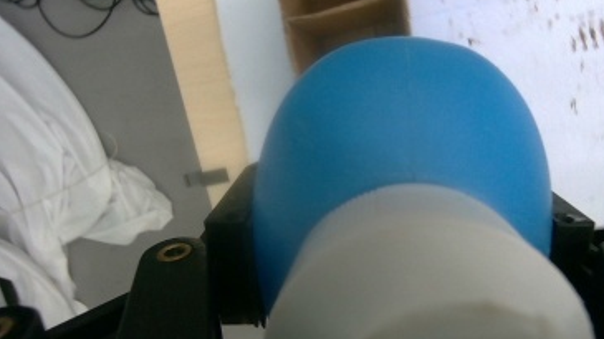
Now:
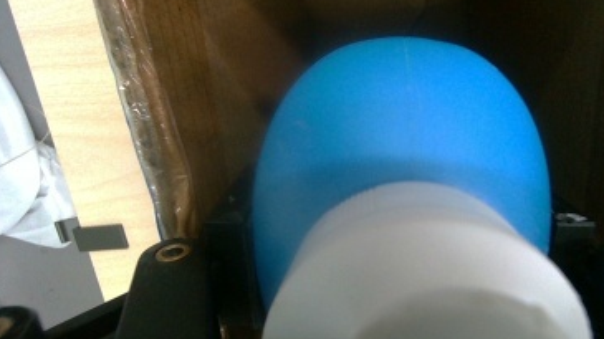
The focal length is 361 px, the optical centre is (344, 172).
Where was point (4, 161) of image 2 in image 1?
[86, 174]
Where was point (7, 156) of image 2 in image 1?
[87, 170]
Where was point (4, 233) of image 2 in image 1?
[81, 236]
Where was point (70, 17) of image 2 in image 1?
[203, 58]
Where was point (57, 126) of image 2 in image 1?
[192, 116]
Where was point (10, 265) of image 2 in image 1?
[85, 263]
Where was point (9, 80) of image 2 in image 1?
[87, 112]
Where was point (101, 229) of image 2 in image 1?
[215, 172]
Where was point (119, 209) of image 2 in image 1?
[225, 159]
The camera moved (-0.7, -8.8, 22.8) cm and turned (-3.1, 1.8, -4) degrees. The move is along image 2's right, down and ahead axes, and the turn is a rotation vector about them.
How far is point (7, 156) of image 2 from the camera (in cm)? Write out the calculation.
Same point in image 1: (87, 170)
Lens distortion: small
Without the rotation = (87, 170) rotated by (3.1, -1.8, 4) degrees = (70, 131)
Disparity in x = 70 - 7 = 63 px
Pixels from centre = 70 - 344 = -274 px
Depth = (focal length * move right - pixels from centre * move ahead) / disparity = (361 * (-0.7) - (-274) * 22.8) / 63 = (-252.7 - (-6247.2)) / 63 = 5994.5 / 63 = 95.2 cm
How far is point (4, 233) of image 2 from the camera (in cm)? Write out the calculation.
Same point in image 1: (81, 236)
Lens distortion: small
Without the rotation = (81, 236) rotated by (3.1, -1.8, 4) degrees = (62, 198)
Disparity in x = 62 - 4 = 58 px
Pixels from centre = 62 - 344 = -282 px
Depth = (focal length * move right - pixels from centre * move ahead) / disparity = (361 * (-0.7) - (-282) * 22.8) / 58 = (-252.7 - (-6429.6)) / 58 = 6176.9 / 58 = 106.5 cm
